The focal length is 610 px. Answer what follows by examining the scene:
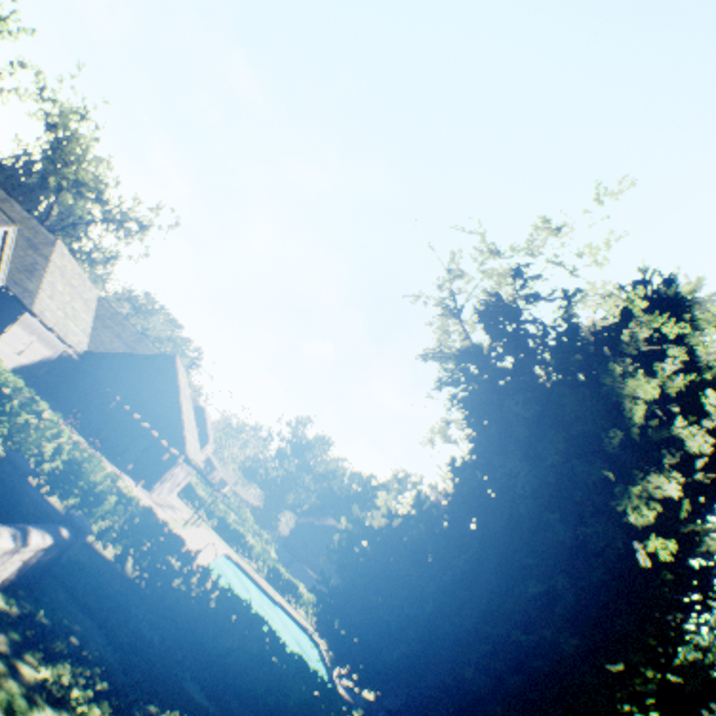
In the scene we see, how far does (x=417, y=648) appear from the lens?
22.1m

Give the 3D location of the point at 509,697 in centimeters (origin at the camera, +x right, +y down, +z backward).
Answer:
(497, 1157, -2232)

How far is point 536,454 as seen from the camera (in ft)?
76.7

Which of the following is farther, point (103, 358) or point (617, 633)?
point (103, 358)

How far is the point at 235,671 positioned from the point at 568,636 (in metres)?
11.5

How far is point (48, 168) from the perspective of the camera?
175ft

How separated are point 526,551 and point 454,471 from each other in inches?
164

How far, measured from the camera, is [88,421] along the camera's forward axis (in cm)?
3965

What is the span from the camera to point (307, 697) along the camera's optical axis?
16.7 meters

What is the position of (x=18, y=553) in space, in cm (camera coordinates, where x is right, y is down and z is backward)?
(-407, 232, -691)

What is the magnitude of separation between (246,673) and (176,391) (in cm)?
2593

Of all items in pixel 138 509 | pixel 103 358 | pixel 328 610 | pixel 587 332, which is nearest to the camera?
pixel 138 509

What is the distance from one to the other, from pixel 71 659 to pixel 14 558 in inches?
57.4

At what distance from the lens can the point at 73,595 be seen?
9652 millimetres

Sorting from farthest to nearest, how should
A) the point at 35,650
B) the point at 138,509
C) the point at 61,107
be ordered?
the point at 61,107
the point at 138,509
the point at 35,650

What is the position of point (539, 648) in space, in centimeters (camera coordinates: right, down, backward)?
(588, 966, -2189)

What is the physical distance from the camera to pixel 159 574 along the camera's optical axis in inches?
666

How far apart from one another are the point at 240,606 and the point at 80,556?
463 cm

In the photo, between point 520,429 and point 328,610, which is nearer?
point 520,429

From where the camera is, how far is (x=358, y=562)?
2491 centimetres

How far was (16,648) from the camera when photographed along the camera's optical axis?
21.5ft

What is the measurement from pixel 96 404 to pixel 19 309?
422 inches
